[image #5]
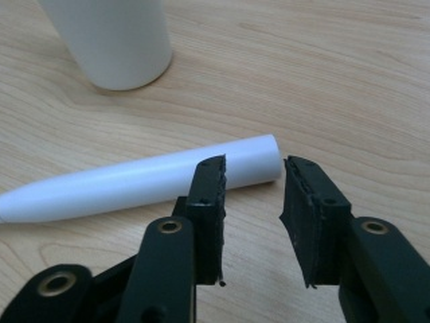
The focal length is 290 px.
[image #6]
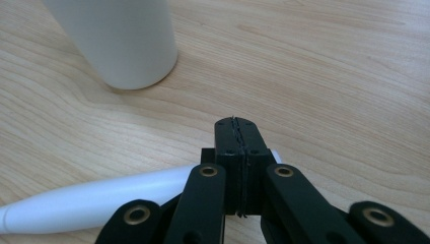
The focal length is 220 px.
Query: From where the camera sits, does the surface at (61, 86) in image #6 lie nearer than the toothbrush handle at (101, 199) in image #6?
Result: No.
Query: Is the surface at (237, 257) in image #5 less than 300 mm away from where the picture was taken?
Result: Yes.
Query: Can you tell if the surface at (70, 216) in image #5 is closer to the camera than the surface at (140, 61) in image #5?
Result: Yes.
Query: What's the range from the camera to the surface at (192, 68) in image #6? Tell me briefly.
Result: Roughly 188 mm from the viewpoint.
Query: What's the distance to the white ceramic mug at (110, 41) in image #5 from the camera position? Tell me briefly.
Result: Somewhere near 185 mm.
